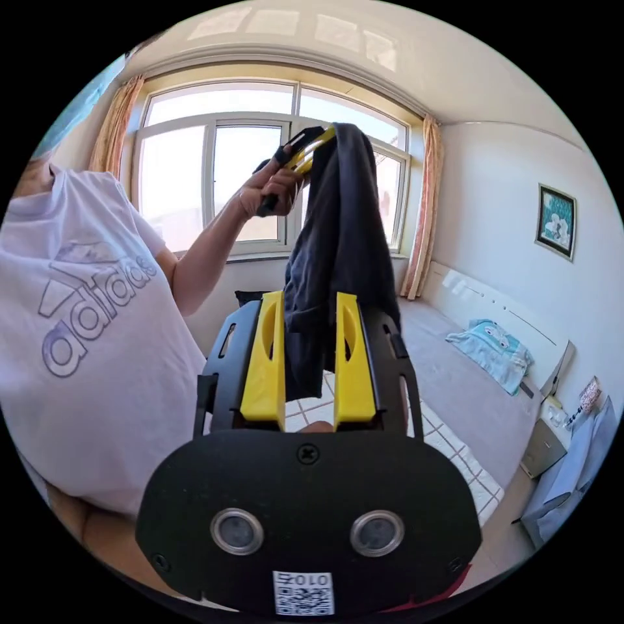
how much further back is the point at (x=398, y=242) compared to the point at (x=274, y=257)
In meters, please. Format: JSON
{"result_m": 0.61}

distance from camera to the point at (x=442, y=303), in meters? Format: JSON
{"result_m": 1.92}

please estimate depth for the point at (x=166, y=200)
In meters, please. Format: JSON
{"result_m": 1.06}

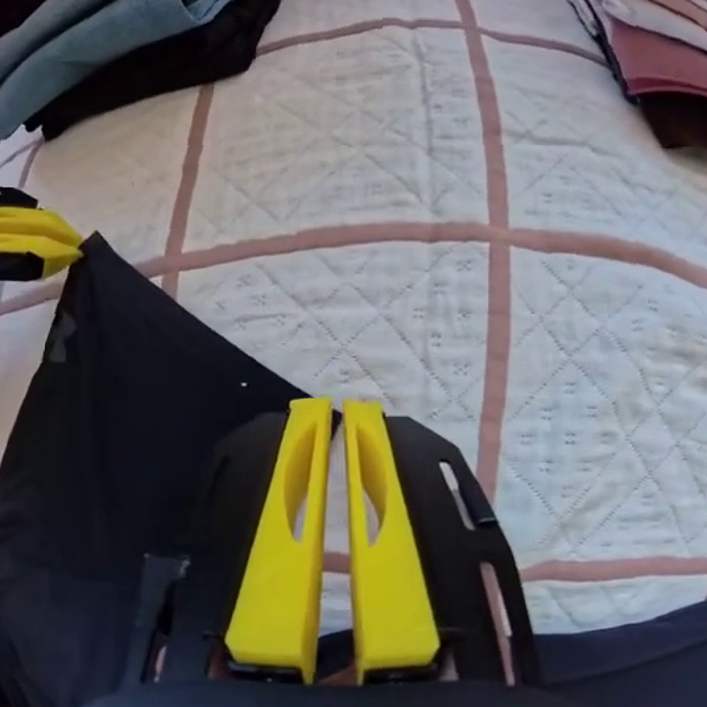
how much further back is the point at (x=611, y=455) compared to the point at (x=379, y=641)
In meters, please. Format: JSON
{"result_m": 0.11}

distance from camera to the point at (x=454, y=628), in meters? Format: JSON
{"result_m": 0.05}

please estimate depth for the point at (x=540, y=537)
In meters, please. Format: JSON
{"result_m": 0.15}

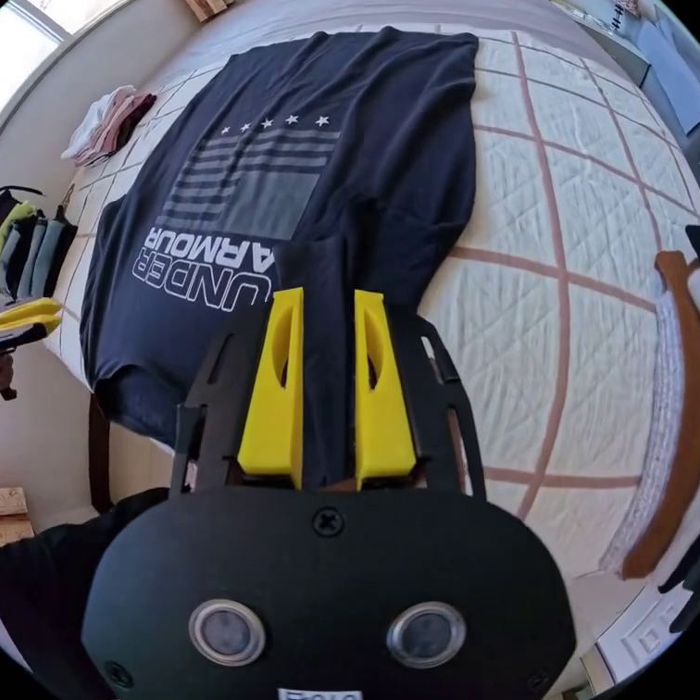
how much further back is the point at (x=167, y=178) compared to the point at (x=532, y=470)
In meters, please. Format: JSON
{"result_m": 0.13}

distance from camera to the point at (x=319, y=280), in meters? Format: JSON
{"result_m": 0.23}

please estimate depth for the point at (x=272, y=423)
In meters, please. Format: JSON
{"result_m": 0.07}

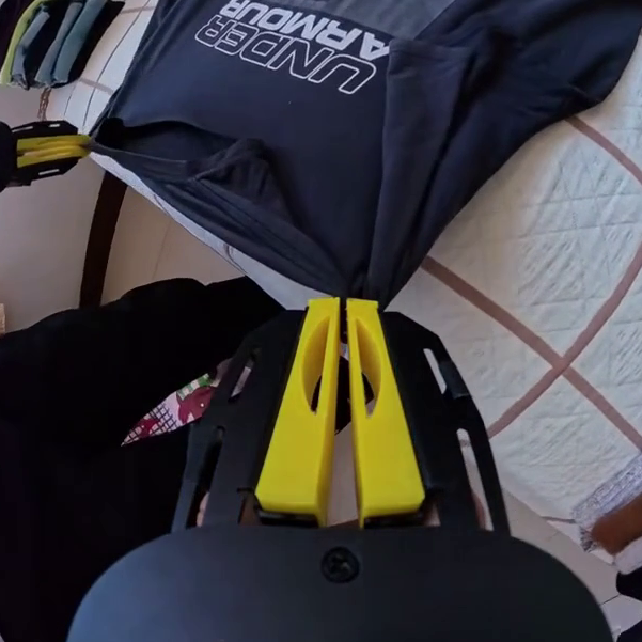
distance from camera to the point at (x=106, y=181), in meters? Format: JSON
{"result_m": 1.07}

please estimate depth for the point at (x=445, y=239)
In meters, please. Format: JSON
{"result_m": 0.23}

